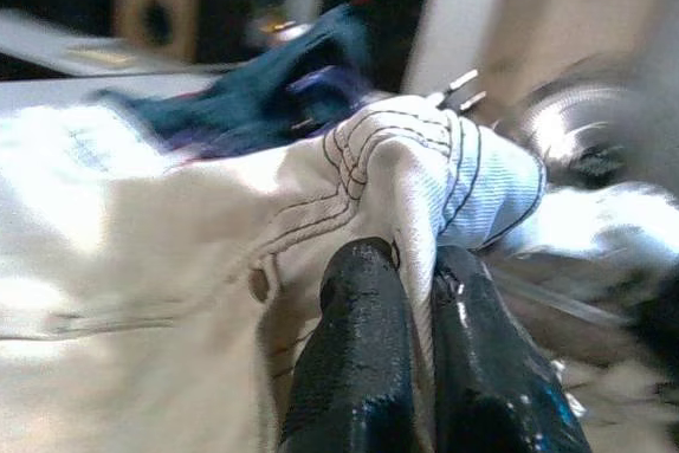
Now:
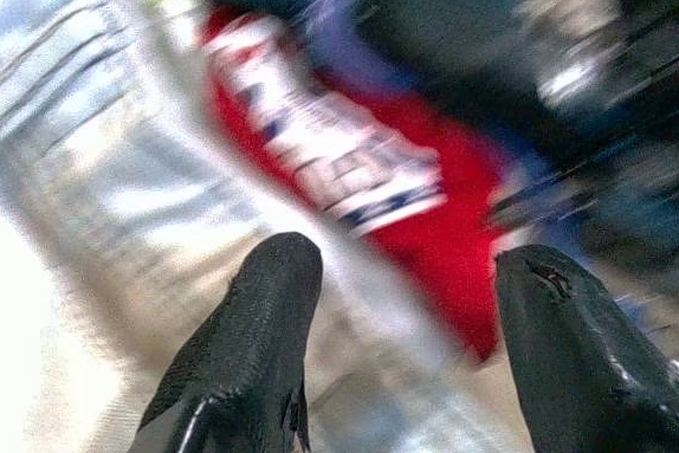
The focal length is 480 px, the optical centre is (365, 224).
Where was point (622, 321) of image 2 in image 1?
on the gripper
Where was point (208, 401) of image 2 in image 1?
on the gripper
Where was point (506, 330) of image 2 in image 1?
on the gripper
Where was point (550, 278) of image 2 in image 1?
on the gripper
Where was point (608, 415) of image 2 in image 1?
on the gripper
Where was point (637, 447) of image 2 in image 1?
on the gripper
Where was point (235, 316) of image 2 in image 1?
on the gripper
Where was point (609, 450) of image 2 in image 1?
on the gripper
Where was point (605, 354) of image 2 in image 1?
on the gripper
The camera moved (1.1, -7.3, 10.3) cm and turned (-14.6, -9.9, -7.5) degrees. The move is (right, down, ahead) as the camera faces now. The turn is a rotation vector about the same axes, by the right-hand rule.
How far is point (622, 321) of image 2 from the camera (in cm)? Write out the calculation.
Same point in image 1: it moves with the camera, so can't triangulate
Depth ≈ 6.7 cm
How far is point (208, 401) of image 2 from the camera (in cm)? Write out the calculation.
Same point in image 1: it moves with the camera, so can't triangulate
Depth ≈ 5.8 cm
